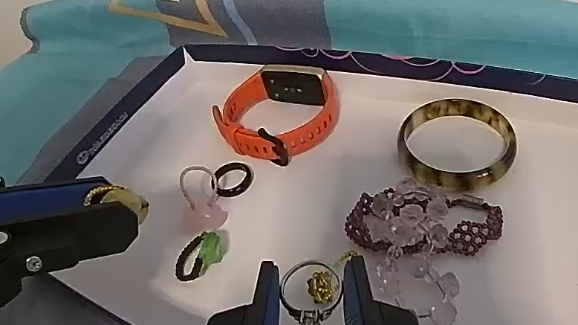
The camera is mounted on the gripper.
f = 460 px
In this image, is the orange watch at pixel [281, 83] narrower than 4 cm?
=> No.
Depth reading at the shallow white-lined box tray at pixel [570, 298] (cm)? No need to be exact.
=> Around 16 cm.
